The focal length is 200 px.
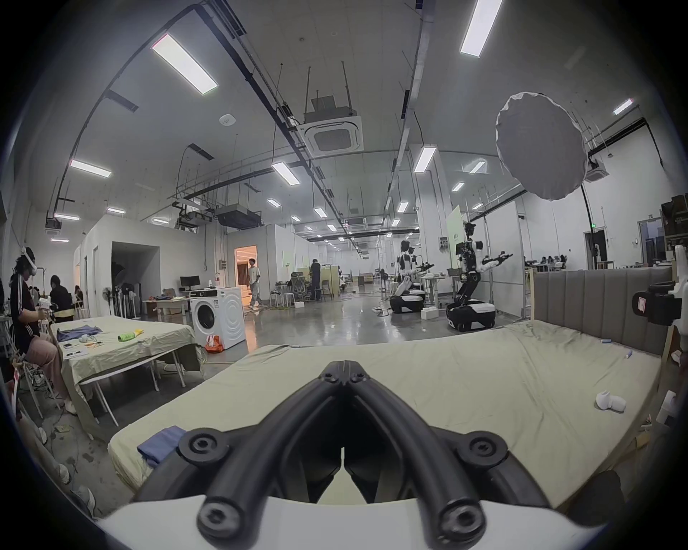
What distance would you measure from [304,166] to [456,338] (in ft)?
16.057

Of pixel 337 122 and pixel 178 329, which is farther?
pixel 337 122

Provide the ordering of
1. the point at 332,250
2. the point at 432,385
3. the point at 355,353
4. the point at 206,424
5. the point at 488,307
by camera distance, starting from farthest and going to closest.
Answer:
the point at 332,250, the point at 488,307, the point at 355,353, the point at 432,385, the point at 206,424

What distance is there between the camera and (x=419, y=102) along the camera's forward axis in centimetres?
379.8

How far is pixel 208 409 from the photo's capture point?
1.629 ft

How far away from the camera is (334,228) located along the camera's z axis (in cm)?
863.5

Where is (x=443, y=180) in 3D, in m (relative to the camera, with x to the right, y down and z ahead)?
(3.397, -3.259, 5.930)

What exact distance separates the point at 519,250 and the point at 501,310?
45.05 inches

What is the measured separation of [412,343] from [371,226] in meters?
8.147

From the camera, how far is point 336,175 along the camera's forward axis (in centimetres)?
781.1

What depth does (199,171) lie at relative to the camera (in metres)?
5.666

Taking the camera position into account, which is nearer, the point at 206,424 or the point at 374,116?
the point at 206,424

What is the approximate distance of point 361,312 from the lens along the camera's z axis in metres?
4.796

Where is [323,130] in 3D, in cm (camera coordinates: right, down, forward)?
(-33.0, -239.7, 277.8)

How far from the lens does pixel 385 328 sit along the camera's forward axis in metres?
3.178

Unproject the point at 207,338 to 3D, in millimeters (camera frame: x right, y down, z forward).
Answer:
(-1834, 849, 2263)

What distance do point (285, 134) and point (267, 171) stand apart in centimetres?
156.3

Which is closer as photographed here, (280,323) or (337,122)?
(337,122)

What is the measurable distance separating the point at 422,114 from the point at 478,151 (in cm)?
320.9

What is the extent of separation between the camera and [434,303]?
3.940m

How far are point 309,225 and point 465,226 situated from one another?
7100mm

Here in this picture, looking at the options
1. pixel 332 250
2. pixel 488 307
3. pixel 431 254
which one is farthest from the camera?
pixel 332 250

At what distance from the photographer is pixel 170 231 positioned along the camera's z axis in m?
5.279
